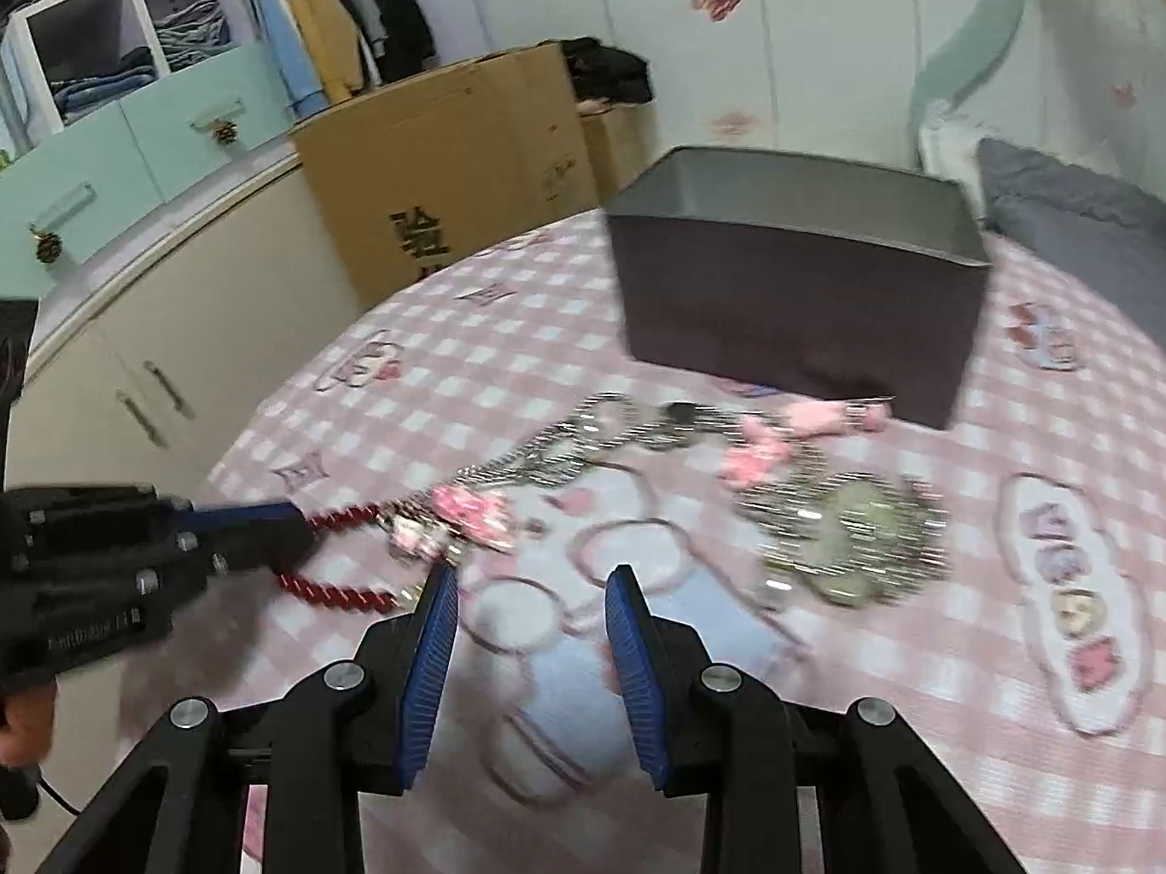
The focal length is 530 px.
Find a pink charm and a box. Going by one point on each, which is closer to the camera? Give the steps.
Pink charm: pixel (480, 517), depth ~ 17.3 cm
Box: pixel (446, 163), depth ~ 74.2 cm
Comparison: 17.3 < 74.2
Answer: pink charm
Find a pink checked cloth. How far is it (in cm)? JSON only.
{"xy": [532, 868], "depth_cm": 9.5}
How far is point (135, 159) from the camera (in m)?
0.62
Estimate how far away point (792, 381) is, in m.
0.18
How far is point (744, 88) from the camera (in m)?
1.00
